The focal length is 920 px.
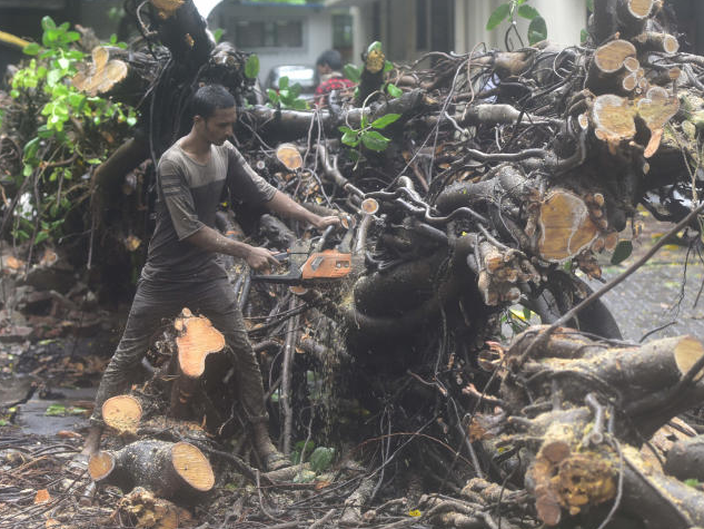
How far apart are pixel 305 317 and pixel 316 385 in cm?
41

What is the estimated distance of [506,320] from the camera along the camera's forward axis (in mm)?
5054

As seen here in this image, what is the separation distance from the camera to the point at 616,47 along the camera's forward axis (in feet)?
12.3

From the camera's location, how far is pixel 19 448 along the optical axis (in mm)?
5713

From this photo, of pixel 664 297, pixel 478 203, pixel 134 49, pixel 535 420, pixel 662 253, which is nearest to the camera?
pixel 535 420

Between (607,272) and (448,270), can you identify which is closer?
(448,270)

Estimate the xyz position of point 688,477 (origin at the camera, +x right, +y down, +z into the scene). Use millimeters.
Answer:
(1115, 703, 2999)

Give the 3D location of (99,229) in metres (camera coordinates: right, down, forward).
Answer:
(-2.06, -0.28, 7.60)

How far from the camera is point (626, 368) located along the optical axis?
305 centimetres

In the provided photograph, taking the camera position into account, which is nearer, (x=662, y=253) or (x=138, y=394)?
(x=138, y=394)

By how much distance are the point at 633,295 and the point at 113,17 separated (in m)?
16.5

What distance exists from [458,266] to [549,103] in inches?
61.0

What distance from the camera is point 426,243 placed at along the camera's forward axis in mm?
4414

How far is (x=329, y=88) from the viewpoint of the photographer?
949 centimetres

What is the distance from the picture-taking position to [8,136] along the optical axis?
8268 mm

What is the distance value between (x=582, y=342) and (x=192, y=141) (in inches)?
94.3

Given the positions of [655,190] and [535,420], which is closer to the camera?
[535,420]

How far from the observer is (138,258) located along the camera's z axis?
7.49 m

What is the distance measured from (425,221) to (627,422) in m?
1.56

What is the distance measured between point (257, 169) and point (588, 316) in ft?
9.39

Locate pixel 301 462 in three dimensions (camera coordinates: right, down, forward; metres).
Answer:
(-0.28, 1.10, 5.12)

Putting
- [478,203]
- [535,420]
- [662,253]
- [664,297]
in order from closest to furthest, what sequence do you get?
1. [535,420]
2. [478,203]
3. [664,297]
4. [662,253]

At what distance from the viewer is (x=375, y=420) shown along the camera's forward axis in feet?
16.9
